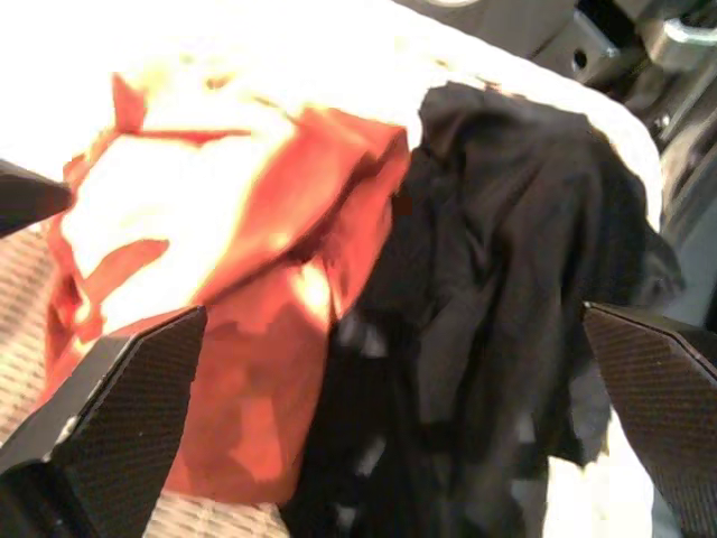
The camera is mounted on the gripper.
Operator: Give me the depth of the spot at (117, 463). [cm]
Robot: 6.8 centimeters
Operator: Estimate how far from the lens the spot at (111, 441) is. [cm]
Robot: 6.6 centimeters
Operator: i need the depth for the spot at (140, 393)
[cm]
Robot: 7.6 centimeters
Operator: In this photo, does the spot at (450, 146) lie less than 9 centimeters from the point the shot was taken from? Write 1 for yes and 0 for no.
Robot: 0
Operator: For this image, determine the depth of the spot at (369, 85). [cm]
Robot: 24.1 centimeters
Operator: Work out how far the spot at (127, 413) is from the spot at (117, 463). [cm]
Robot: 0.8 centimeters
